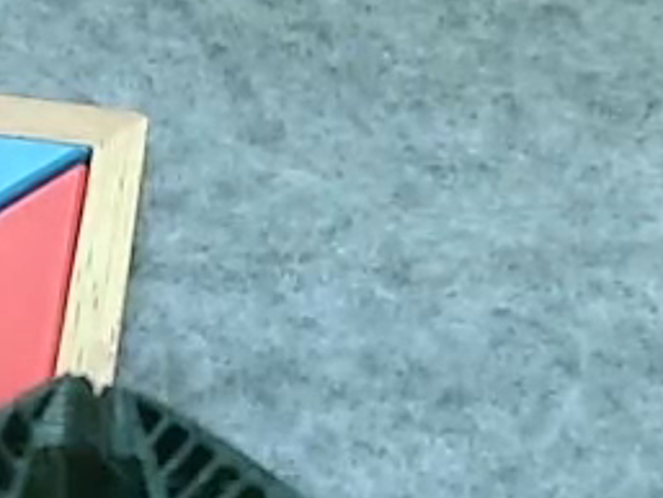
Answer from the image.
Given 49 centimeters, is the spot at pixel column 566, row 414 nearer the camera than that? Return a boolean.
True
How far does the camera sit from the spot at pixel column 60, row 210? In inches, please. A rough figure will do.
8 inches
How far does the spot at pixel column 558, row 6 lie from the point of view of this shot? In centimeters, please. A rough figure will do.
26 centimeters
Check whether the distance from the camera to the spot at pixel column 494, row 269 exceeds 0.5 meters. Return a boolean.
False
